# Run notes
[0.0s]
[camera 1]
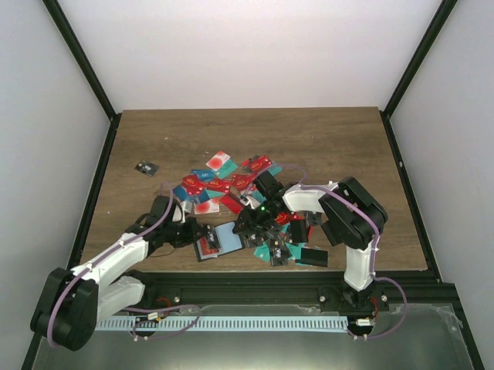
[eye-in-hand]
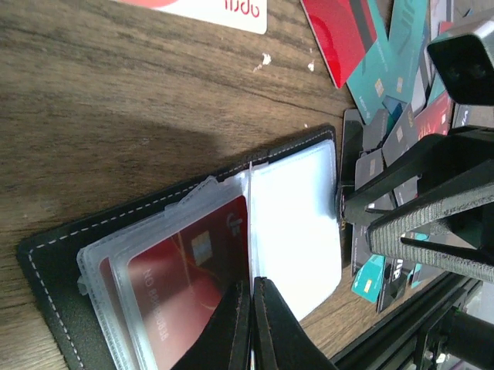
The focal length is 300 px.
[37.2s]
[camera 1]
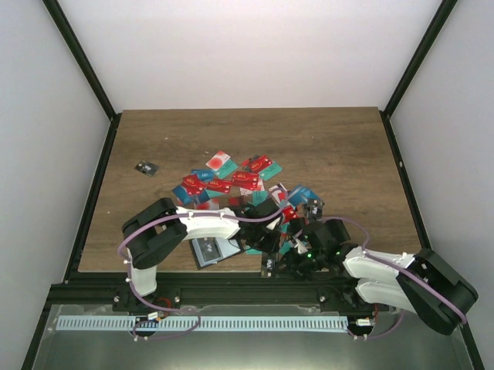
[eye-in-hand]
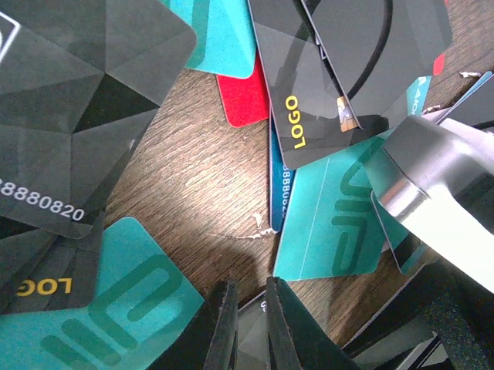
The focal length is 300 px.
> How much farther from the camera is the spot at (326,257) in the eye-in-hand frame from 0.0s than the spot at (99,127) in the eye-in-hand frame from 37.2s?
116mm
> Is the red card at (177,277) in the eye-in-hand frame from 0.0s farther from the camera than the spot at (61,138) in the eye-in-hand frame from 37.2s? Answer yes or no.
Yes
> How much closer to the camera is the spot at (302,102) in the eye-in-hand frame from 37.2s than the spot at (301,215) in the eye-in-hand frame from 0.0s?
70mm
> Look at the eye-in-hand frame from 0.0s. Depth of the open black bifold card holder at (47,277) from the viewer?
90mm
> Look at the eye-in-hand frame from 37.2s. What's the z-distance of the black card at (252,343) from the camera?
104mm
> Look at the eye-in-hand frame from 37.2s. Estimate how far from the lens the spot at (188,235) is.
85mm
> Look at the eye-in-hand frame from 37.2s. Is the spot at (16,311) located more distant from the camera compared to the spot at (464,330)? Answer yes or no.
No
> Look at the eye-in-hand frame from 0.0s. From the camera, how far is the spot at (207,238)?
107mm
